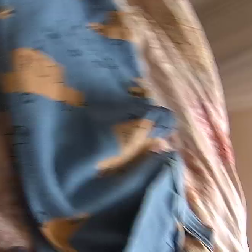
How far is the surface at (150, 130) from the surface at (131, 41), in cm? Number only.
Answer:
16.2
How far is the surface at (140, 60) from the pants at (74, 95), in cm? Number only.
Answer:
19.8
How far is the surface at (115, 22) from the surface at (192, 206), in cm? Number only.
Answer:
24.7
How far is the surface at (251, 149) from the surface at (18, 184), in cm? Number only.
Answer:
175.1
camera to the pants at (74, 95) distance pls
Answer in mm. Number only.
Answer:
239
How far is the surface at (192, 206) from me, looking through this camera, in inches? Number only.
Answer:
13.0
